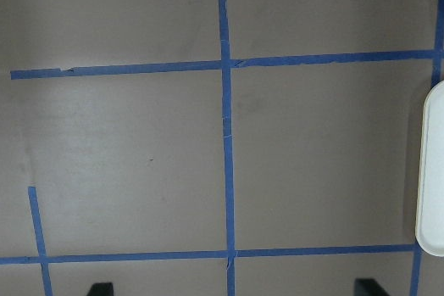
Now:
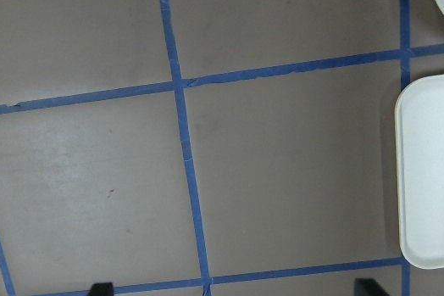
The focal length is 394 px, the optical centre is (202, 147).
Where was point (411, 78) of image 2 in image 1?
[441, 77]
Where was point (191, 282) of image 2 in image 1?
[217, 253]
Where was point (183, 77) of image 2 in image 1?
[231, 57]
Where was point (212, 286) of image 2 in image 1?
[236, 258]
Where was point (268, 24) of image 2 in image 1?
[316, 14]
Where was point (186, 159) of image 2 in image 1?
[225, 136]
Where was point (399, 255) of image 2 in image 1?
[413, 242]
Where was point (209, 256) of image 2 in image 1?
[236, 230]
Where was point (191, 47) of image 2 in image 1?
[242, 30]
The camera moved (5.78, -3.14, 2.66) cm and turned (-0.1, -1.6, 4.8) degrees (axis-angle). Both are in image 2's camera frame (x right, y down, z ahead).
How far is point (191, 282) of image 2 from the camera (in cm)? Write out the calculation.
Same point in image 1: (217, 253)
Lens distortion: small
Corrected for the turn = (217, 253) rotated by (0.1, 1.6, -4.8) degrees = (237, 250)
Shift in x = 237 - 191 = 46 px
Pixels from centre = 237 - 202 = 35 px
Depth = (focal length × move right - pixels from centre × move ahead) / shift = (394 × 5.78 - 35 × 2.66) / 46 = (2277.32 - 93.1) / 46 = 2184.22 / 46 = 47.5 cm
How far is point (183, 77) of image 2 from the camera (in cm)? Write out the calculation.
Same point in image 1: (231, 57)
Lens distortion: small
Corrected for the turn = (231, 57) rotated by (0.1, 1.6, -4.8) degrees = (234, 54)
Shift in x = 234 - 183 = 51 px
Pixels from centre = 234 - 202 = 32 px
Depth = (focal length × move right - pixels from centre × move ahead) / shift = (394 × 5.78 - 32 × 2.66) / 51 = (2277.32 - 85.12) / 51 = 2192.2 / 51 = 43.0 cm
